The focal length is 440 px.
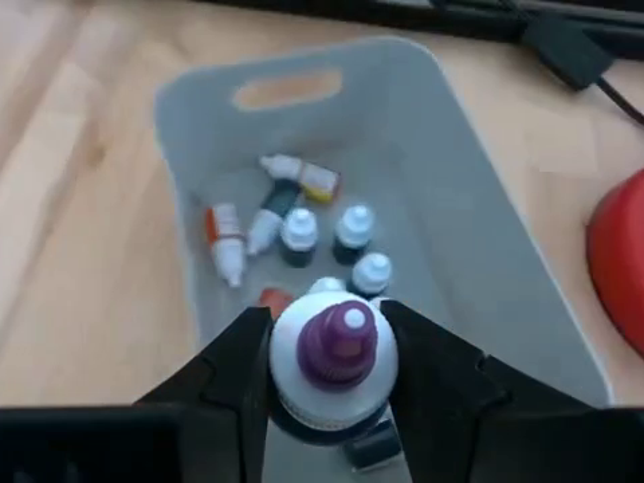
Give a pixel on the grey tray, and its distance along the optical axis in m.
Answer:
[483, 228], 0.199 m

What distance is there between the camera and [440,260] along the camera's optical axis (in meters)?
0.241

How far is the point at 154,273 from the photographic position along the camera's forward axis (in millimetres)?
237

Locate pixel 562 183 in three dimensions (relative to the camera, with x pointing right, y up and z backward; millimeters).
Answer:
(151, 37, -287)

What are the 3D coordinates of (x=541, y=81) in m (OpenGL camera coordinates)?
(0.156, 0.115, -0.323)

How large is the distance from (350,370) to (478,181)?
0.141m

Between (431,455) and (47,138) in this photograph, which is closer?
(431,455)

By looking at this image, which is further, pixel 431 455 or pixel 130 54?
pixel 130 54

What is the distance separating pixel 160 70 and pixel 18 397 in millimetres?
227

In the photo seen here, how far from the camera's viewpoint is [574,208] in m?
0.279

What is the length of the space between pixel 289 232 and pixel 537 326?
0.121m

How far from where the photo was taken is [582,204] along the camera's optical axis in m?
0.281

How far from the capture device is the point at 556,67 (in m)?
0.309

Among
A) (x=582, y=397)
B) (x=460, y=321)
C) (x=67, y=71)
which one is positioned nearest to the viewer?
(x=582, y=397)

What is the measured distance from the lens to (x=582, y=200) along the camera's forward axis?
282 millimetres

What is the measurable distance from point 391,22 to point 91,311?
291 mm

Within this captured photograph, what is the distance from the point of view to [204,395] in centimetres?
5.9

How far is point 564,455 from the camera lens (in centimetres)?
4.7
